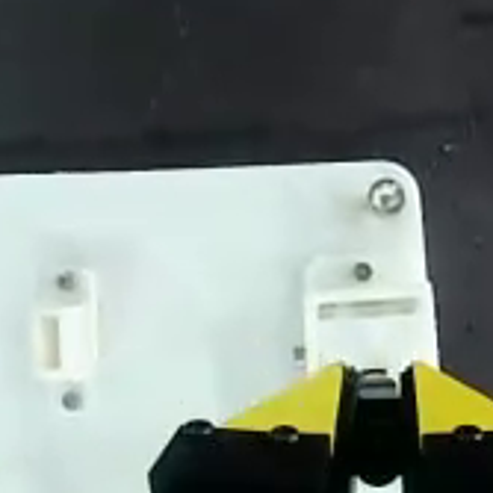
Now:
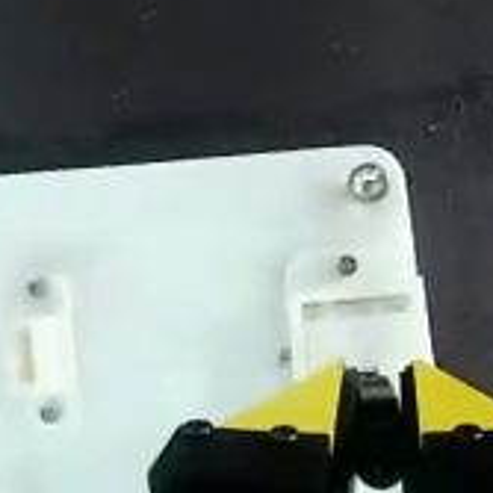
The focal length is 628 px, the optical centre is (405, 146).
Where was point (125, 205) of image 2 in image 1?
[153, 207]
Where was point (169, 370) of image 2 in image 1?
[189, 362]
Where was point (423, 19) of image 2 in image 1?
[440, 46]
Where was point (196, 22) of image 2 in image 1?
[226, 39]
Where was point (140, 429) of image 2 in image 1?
[153, 422]
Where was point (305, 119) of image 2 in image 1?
[326, 135]
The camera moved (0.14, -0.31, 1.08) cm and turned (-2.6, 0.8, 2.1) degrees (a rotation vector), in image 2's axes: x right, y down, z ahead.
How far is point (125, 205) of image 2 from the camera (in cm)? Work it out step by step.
Same point in image 1: (153, 207)
Lens distortion: too large to triangulate
Depth ≈ 14.2 cm
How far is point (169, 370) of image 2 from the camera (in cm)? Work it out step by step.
Same point in image 1: (189, 362)
Lens distortion: too large to triangulate
Depth ≈ 13.4 cm
